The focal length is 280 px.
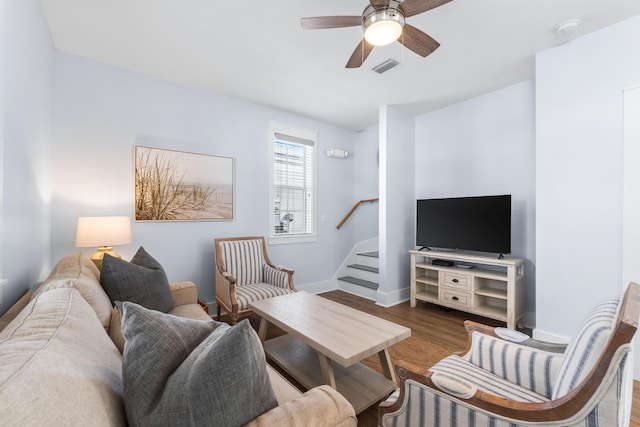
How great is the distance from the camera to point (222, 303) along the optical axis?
9.56 feet

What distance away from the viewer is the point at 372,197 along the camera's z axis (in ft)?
16.0

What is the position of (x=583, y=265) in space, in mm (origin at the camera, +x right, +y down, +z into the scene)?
(2265, 447, 2385)

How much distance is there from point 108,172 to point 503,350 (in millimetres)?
3506

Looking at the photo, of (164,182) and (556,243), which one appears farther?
(164,182)

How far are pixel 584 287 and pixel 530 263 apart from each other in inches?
30.3

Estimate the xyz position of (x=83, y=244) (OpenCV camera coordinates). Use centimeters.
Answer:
(-197, 26, 231)

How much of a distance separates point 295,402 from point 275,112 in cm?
369

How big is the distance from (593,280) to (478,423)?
2.16m

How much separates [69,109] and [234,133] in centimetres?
157

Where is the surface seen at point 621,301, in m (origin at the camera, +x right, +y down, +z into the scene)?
(1.08, 0.32, 0.99)

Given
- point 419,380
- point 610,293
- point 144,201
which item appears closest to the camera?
point 419,380

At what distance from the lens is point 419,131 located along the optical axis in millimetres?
4230

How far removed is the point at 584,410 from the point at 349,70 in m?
2.93

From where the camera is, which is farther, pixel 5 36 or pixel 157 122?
pixel 157 122

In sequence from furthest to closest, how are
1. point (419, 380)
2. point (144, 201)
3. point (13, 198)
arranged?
1. point (144, 201)
2. point (13, 198)
3. point (419, 380)

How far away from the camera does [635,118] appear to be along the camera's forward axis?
84.4 inches

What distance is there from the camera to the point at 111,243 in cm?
238

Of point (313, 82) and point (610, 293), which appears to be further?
point (313, 82)

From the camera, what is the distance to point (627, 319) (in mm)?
799

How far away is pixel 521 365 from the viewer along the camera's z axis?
1.35 m

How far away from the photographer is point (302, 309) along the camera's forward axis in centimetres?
224

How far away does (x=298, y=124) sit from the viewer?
416 cm
